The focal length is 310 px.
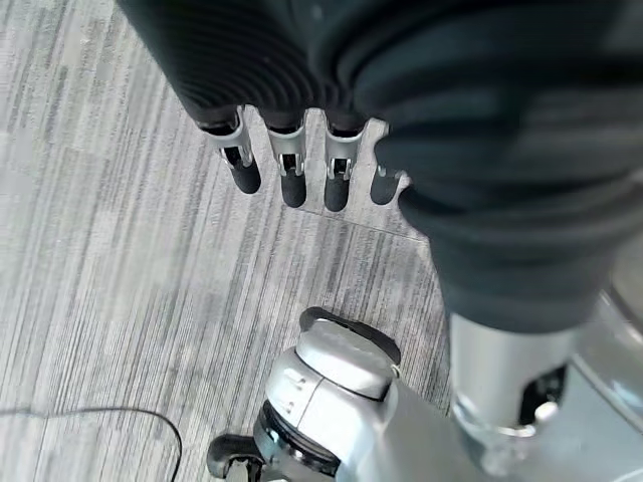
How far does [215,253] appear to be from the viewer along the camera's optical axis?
1.800 ft

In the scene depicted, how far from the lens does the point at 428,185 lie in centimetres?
6.3

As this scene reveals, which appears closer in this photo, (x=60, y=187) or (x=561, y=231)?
(x=561, y=231)

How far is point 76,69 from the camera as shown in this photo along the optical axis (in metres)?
0.547

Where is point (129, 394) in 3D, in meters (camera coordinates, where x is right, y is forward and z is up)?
(-0.356, 0.564, -0.241)

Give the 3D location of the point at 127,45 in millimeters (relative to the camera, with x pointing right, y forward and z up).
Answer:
(-348, 543, 372)

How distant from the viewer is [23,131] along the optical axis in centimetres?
54.9

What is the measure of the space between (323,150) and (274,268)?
22.1cm

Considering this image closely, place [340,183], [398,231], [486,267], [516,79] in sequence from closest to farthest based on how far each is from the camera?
[516,79], [486,267], [340,183], [398,231]

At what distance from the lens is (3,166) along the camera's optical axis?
549 mm

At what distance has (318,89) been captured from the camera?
0.077 m

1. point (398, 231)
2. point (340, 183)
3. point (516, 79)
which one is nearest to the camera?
point (516, 79)

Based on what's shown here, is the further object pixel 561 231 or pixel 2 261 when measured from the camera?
pixel 2 261

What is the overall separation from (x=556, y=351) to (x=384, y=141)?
0.060 m

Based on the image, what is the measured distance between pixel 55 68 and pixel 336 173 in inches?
26.75

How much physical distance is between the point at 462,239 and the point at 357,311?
49.3 centimetres

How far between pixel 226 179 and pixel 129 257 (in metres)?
0.221

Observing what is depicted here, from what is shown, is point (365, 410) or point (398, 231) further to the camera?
point (398, 231)

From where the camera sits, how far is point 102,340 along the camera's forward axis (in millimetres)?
562

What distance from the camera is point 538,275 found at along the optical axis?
6.2 centimetres

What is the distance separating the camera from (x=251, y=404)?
559 mm

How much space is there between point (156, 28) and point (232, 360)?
1.835 feet

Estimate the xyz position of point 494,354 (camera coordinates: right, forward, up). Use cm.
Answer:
(4.1, 7.7, -2.3)
